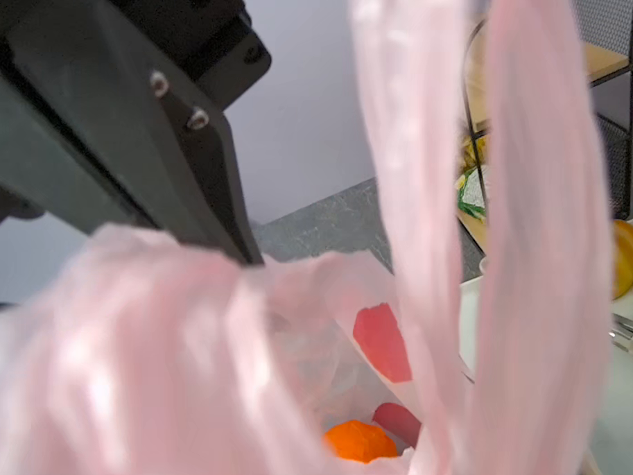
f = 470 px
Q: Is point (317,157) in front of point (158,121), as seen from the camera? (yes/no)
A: No.
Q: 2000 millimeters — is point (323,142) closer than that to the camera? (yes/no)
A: Yes.
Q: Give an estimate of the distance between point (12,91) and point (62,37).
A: 15 millimeters.
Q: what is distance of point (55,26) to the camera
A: 116 millimeters.
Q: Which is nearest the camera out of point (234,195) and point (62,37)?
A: Point (62,37).
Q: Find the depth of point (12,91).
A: 117 millimeters.
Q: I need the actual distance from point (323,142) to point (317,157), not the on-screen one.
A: 25 millimeters.
